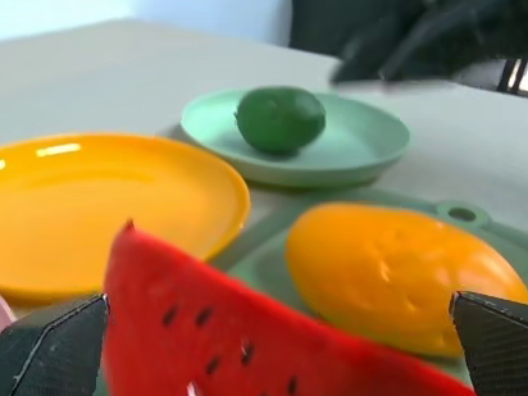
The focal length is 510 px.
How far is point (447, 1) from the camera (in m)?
0.25
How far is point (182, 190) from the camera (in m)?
0.35
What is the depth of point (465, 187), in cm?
38.3
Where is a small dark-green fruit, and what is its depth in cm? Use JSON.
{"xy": [281, 118], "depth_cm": 38.2}
